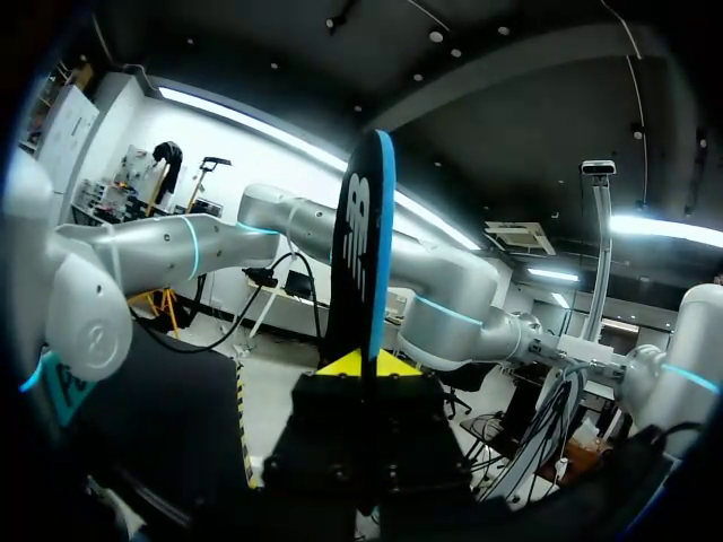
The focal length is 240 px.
Question: Find out if the surface at x=197, y=139 is farther than 1 m from the camera
[A] Yes [B] No
Answer: [A]

Question: Estimate, in the real 3D scene, the distance from the surface at x=197, y=139 to the surface at x=427, y=194.
[A] 3.54 m [B] 5.98 m
Answer: [A]

Question: What's the distance to the surface at x=447, y=115 from the camera position?
[A] 4.27 m [B] 17.07 m [C] 8.54 m [D] 2.14 m
Answer: [D]

Question: Give the depth of the surface at x=257, y=99 relative to the camera.
[A] 4.71 m [B] 9.80 m [C] 2.26 m
Answer: [C]

Question: From the camera's point of view, is the surface at x=329, y=73 or the surface at x=519, y=359 farther away?
[A] the surface at x=519, y=359 [B] the surface at x=329, y=73
Answer: [B]

